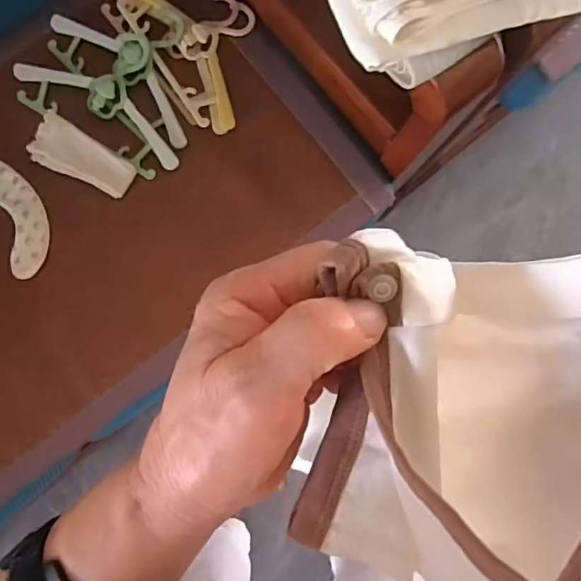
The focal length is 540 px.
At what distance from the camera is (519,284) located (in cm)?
20.2

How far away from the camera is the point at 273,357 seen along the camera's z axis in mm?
160

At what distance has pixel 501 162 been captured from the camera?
1228 mm

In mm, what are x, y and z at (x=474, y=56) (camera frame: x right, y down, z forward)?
(195, -255, 644)

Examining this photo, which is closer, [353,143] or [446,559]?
[446,559]

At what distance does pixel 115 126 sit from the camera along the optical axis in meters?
0.695

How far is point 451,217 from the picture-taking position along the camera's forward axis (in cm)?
121.6

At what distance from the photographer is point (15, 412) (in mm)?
613

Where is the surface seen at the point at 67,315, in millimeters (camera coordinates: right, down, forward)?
(-281, 31, 646)

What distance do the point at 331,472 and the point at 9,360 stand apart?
1.809 feet

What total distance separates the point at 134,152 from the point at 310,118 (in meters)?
0.248

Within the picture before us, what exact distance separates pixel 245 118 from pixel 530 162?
0.745 meters

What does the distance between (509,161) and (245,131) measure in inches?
28.22

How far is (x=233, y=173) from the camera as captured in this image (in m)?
0.719

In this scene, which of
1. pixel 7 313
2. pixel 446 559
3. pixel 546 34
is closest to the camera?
pixel 446 559

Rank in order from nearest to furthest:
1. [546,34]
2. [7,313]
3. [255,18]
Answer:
[7,313] < [546,34] < [255,18]

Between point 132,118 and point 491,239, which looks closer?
point 132,118

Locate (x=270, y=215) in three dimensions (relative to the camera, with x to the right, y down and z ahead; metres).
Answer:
(-0.029, -0.096, 0.706)

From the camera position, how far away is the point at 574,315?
0.189 meters

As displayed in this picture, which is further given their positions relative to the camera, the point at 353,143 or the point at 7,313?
the point at 353,143

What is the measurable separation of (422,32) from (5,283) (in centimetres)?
52.7

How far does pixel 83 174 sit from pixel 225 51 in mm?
260

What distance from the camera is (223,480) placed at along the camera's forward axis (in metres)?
0.168
